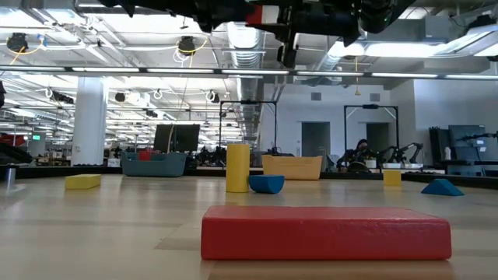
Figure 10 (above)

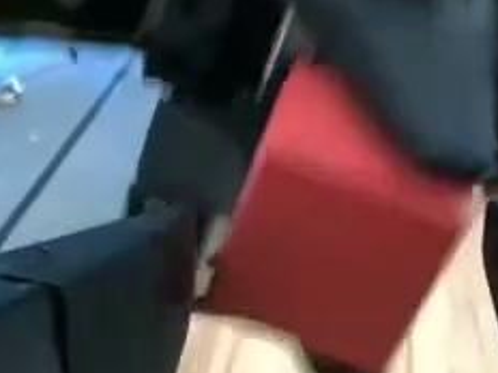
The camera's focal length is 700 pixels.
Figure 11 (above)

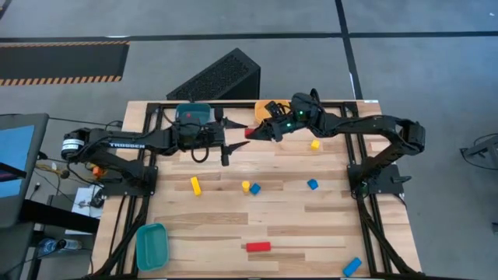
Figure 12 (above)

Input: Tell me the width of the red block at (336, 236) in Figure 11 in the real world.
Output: 3.0 centimeters
